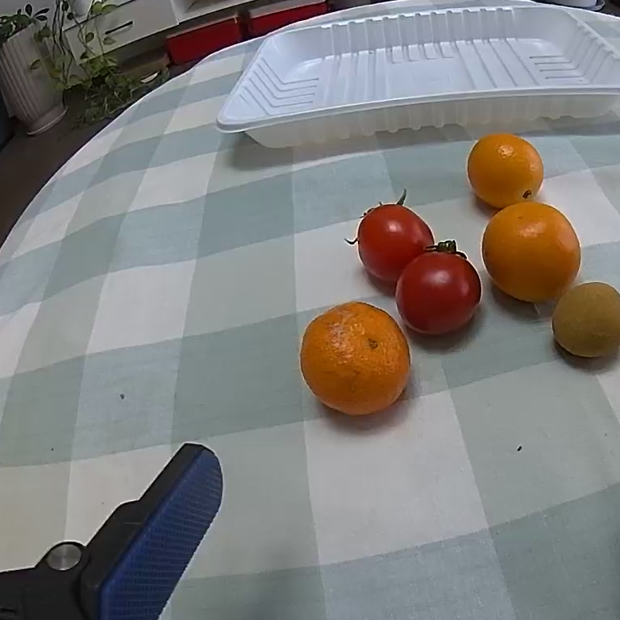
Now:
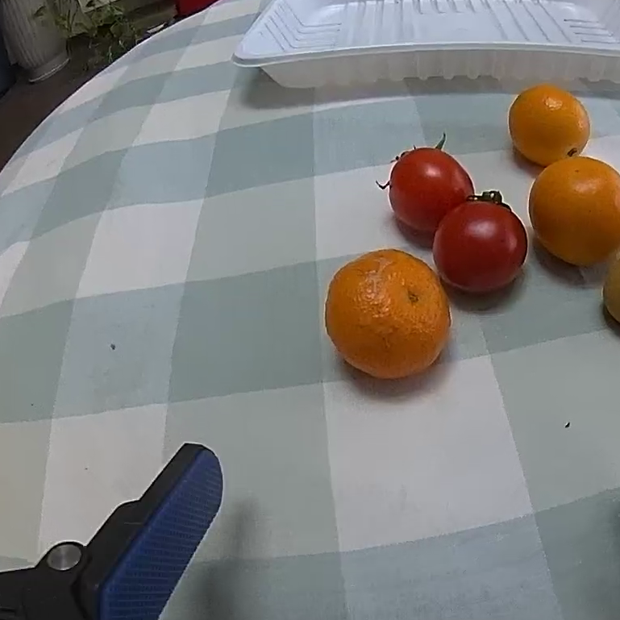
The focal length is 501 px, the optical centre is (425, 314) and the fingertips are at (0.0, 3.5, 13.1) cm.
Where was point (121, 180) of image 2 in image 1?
[121, 243]
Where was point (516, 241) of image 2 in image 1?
[468, 286]
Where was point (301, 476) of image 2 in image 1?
[286, 502]
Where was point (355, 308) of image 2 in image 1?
[323, 356]
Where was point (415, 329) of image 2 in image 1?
[375, 372]
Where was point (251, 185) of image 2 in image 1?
[238, 245]
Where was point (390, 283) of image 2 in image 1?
[352, 333]
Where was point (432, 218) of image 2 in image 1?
[395, 269]
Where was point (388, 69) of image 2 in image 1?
[359, 126]
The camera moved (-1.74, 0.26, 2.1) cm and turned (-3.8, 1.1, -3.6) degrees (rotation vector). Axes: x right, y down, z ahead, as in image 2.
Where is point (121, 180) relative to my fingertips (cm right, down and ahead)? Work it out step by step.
Match in image 1: (121, 243)
Lens distortion: too large to triangulate
Depth ≈ 23.0 cm
Right of the camera ≈ -16.6 cm
Down from the camera ≈ -7.3 cm
Offset = (right, down, depth) - fingertips = (-16.6, -7.3, 23.0) - (0.0, 3.5, 13.1) = (-16.6, -10.8, 9.9) cm
Between the fingers? no
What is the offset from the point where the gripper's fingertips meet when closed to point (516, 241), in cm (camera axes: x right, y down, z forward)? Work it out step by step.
Match in image 1: (468, 286)
Lens distortion: small
Without the rotation = (468, 286) rotated by (3.8, -1.1, 3.6) degrees = (461, 255)
Shift in x = 461 - 516 = -55 px
Pixels from centre = 461 - 425 = 36 px
Depth = (focal length * move right - pixels from centre * move ahead) / shift = (501 * (-1.74) - 36 * 2.1) / (-55) = (-871.74 - 75.6) / (-55) = -947.34 / (-55) = 17.2 cm
Right of the camera = (x - centre x) * depth / focal length = (516 - 425) * 17.2 / 501 = 3.1 cm
Down from the camera = (y - centre y) * depth / focal length = (241 - 314) * 17.2 / 501 = -2.5 cm
Offset = (right, down, depth) - fingertips = (3.1, -2.5, 17.2) - (0.0, 3.5, 13.1) = (3.1, -6.0, 4.1) cm
Between the fingers? no
